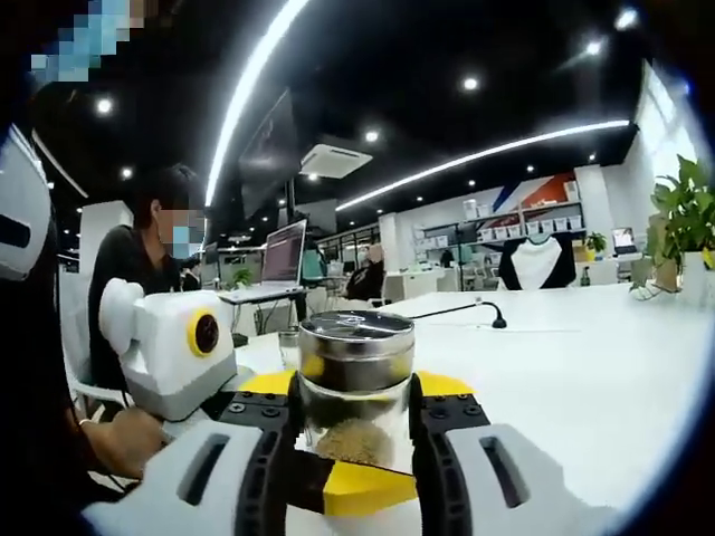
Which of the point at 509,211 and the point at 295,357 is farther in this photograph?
the point at 509,211

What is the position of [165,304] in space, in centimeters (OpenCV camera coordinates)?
(-9.5, 1.8, 9.0)

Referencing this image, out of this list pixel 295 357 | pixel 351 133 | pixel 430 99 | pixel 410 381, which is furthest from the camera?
pixel 351 133

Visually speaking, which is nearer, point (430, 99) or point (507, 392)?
point (507, 392)

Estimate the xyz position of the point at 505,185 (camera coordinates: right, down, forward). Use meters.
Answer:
(3.526, -1.915, 4.453)

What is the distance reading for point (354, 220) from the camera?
5829mm

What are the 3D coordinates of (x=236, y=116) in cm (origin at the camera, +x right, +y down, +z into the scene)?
(-118.9, -152.1, 179.3)

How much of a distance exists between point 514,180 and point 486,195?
84.5cm

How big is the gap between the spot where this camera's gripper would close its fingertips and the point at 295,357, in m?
0.214

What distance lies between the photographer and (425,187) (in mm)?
5389

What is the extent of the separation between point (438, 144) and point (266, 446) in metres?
4.165

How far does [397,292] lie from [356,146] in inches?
94.72

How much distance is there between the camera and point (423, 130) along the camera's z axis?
2934 mm

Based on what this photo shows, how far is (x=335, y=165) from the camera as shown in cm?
339.9

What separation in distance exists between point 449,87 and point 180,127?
10.743 ft

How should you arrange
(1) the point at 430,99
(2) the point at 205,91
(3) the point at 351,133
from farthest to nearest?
(3) the point at 351,133
(1) the point at 430,99
(2) the point at 205,91

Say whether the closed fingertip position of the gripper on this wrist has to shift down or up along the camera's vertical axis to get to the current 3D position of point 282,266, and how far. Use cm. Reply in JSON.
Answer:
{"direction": "up", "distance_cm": 6.1}

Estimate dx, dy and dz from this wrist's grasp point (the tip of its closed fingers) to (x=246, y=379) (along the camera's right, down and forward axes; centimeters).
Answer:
(-8.8, 2.4, 1.4)

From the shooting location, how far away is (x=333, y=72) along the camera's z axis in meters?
1.728

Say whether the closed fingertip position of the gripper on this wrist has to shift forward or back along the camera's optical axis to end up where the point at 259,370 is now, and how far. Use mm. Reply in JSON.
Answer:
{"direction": "forward", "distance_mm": 252}

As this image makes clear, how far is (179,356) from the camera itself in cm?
8.6

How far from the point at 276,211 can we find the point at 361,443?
539.0cm

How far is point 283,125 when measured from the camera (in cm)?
70.2

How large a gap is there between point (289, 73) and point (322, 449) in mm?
2591

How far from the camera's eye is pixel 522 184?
161.06 inches

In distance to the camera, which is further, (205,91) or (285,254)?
(205,91)

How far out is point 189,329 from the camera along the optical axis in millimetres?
96
